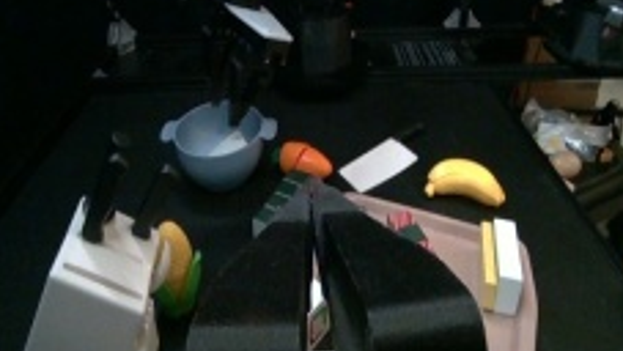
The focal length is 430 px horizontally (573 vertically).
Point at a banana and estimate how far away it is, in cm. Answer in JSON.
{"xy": [465, 182], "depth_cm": 49.4}
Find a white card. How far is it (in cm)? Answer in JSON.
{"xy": [377, 165], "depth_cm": 55.2}
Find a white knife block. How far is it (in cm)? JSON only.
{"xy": [83, 324], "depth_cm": 28.3}
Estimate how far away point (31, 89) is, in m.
0.638
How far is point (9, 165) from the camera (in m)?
0.568
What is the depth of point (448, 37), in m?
0.842
